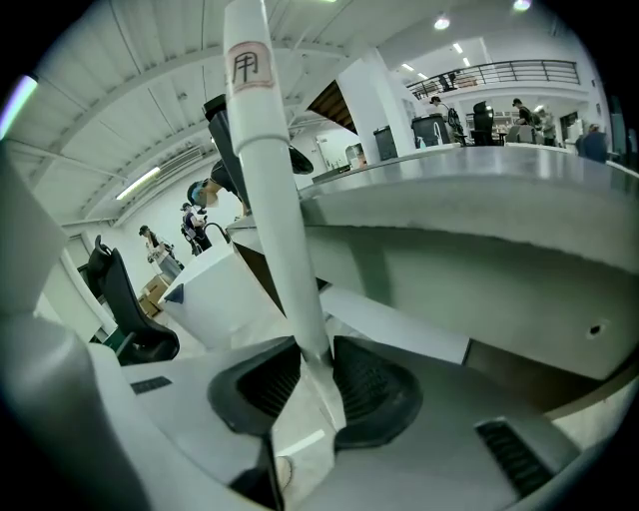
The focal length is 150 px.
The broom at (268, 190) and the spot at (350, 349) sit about 4 inches from each other.
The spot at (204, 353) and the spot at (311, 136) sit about 205 inches from each other.
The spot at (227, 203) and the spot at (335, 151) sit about 130 inches from each other.
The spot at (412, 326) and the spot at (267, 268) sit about 25 inches from each other.
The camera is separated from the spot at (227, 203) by 136 inches.
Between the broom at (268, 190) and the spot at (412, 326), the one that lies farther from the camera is the spot at (412, 326).
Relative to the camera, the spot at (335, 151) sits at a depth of 146 inches.
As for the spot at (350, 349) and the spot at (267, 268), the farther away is the spot at (267, 268).
